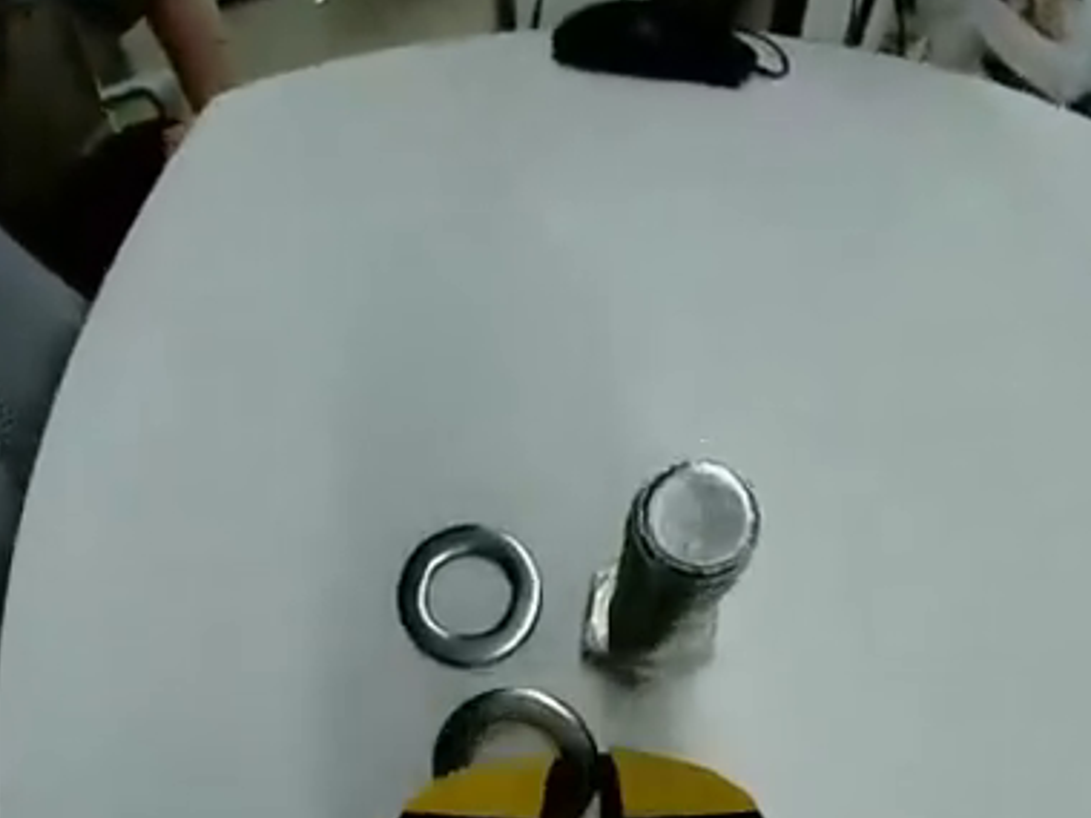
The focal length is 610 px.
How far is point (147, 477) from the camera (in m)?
0.169
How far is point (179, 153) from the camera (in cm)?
27.0
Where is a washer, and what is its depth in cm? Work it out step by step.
Pixel: (463, 543)
Edges: (397, 596), (541, 596)
Size in pixels = 541 - 397 = 144 px
True size ≈ 3.7 cm
Distance = focal length · true size / size in pixels = 610 · 3.7 / 144 = 15.7 cm
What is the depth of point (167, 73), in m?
0.731
